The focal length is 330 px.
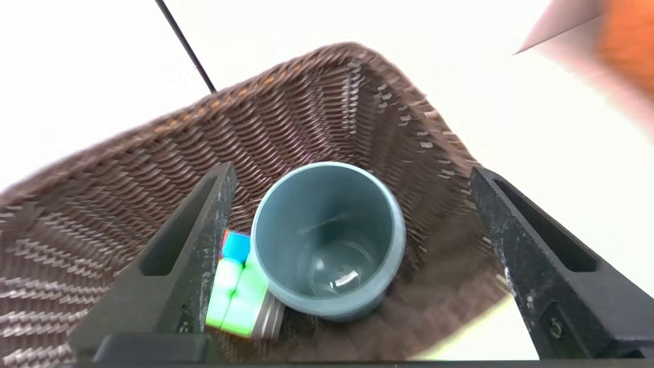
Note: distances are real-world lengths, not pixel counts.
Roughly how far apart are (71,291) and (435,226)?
0.262 m

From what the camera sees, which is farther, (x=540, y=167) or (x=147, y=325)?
(x=540, y=167)

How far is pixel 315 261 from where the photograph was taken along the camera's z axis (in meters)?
0.250

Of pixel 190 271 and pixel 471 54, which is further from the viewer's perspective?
pixel 471 54

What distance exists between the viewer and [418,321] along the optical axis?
6.00 inches

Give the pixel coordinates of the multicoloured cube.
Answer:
(233,301)

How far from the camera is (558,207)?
0.265 m

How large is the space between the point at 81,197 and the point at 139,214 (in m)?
0.042

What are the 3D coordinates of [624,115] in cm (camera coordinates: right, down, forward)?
(27.2, -6.5, 29.8)

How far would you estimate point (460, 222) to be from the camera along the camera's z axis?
0.196 m

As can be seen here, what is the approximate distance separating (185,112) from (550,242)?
0.218 meters

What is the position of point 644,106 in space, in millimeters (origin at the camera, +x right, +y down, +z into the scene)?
(292, -74, 299)

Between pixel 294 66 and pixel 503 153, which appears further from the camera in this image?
pixel 503 153

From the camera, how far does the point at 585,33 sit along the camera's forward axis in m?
0.351

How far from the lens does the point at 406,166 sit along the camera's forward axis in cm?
23.0

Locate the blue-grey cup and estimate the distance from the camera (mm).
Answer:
[327, 239], 252 mm

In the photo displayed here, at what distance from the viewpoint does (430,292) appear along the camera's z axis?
186 mm

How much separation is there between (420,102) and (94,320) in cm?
19.1

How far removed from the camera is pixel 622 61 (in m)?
0.308
